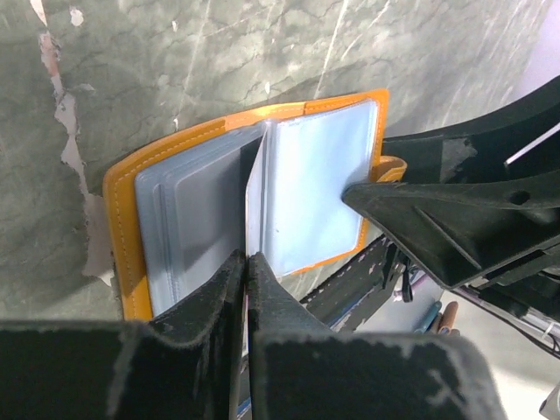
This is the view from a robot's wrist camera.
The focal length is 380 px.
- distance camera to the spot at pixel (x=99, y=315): 145 millimetres
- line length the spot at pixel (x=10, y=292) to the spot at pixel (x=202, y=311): 73 millimetres
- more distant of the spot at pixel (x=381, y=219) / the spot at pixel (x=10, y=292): the spot at pixel (x=381, y=219)
